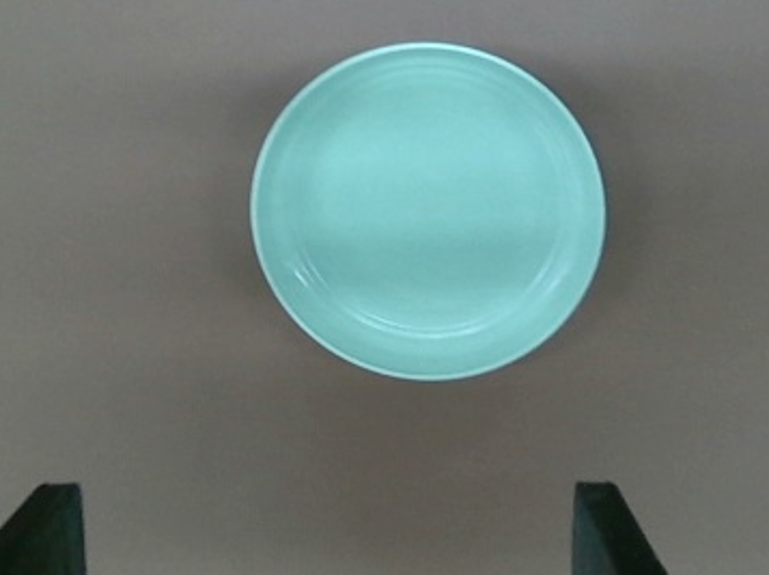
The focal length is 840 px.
Compute the x-y correction (gripper frame, no approach) needed to point the gripper at the green plate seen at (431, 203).
Answer: The horizontal and vertical correction to target the green plate is 38 millimetres right and 24 millimetres up.
How far forward along the gripper's pointing direction does the green plate sit relative to the gripper's fingertips?
Answer: Along the gripper's pointing direction, the green plate lies ahead of the fingertips by 324 millimetres.
